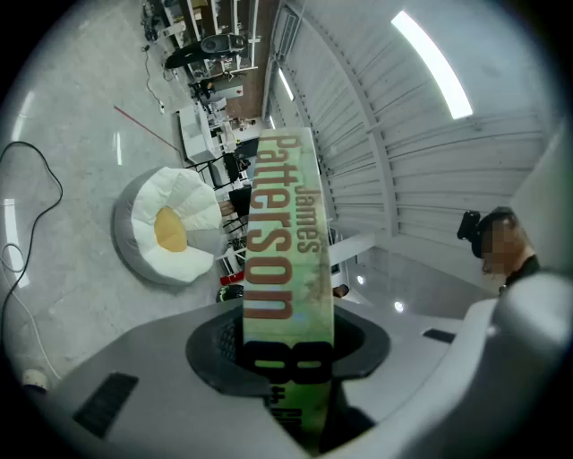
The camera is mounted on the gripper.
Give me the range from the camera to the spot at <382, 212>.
2.31 m
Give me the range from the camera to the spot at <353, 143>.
2.36 m
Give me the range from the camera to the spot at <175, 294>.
0.91 m
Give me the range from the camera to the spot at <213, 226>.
1.29 m
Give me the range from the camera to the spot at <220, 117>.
3.90 m
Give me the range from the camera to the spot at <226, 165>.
1.93 m
